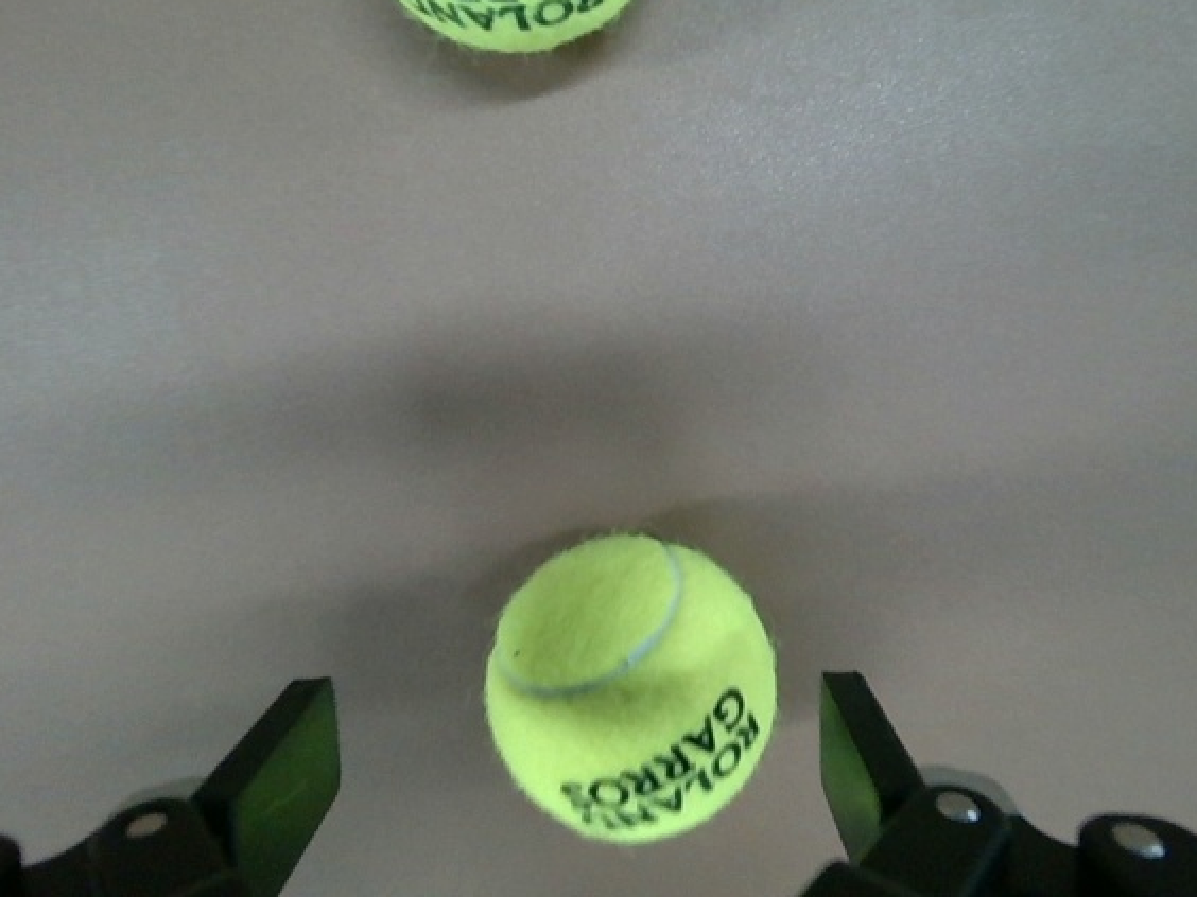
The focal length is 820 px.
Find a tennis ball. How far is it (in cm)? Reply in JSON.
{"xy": [631, 664], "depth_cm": 16.5}
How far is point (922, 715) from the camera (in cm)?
22.3
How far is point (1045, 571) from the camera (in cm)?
21.5
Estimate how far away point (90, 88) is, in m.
0.208
